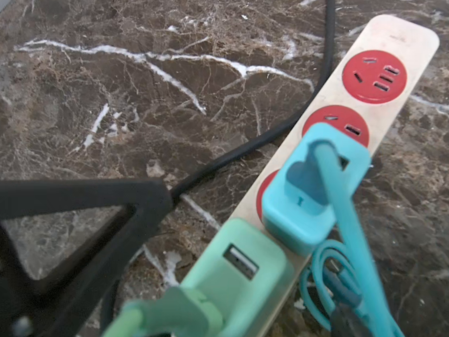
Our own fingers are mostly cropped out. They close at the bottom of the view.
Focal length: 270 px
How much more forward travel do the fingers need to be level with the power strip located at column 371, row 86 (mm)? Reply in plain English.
For the fingertips to be even with the power strip located at column 371, row 86, the arm must advance 101 mm.
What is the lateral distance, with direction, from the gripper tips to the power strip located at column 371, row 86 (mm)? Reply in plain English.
I need to move sideways to line up with the power strip located at column 371, row 86, and the move is 70 mm right.
